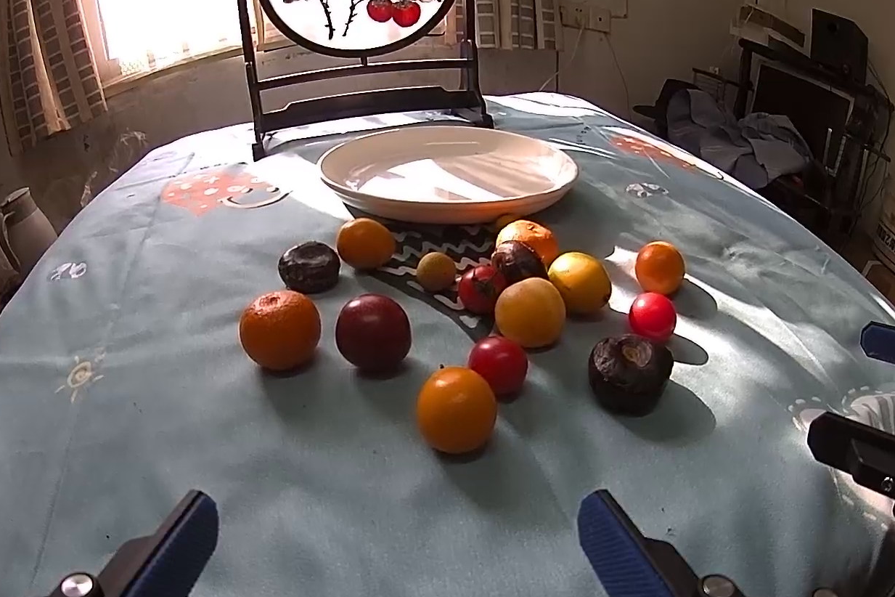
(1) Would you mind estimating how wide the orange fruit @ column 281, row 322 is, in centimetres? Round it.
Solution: approx. 4 centimetres
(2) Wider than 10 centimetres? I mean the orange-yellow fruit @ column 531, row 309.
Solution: no
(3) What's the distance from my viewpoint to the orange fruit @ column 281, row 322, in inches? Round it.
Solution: approx. 9 inches
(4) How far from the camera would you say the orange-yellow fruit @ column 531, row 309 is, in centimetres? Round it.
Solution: approx. 23 centimetres
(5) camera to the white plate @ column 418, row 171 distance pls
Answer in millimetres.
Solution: approx. 451 millimetres
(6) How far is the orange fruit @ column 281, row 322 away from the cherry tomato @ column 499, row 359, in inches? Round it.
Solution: approx. 4 inches
